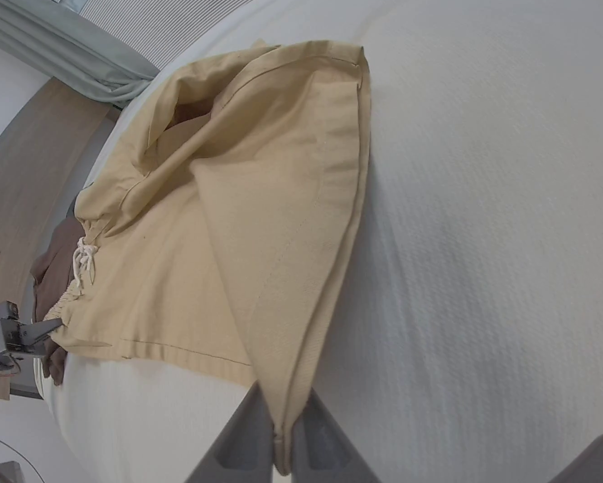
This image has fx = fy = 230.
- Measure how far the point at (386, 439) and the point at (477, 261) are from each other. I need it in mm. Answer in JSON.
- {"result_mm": 77}
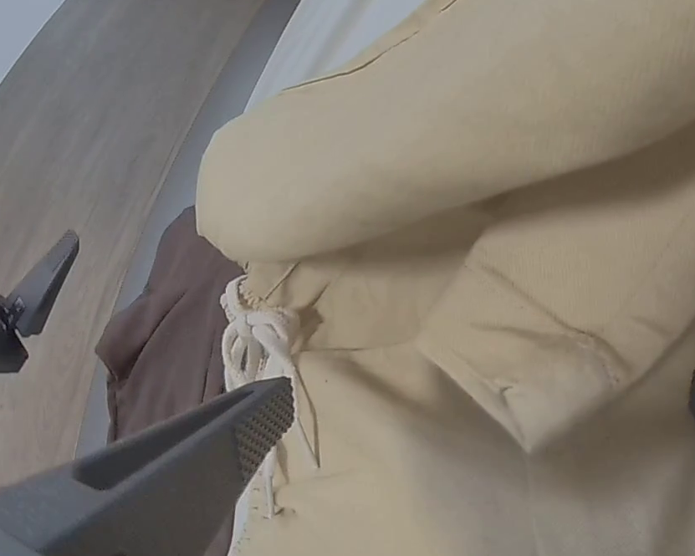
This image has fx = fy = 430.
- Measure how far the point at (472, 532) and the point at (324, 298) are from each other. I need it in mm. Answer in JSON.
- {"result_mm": 130}
